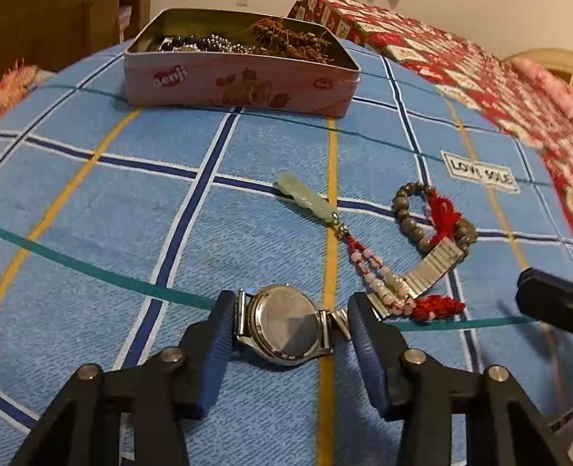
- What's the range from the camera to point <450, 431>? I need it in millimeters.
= 46
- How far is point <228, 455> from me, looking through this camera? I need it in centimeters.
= 8.0
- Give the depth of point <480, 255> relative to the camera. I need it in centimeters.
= 17.2
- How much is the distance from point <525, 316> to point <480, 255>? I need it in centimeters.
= 5.5
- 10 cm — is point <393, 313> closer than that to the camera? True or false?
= false
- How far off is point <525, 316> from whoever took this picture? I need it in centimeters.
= 13.9
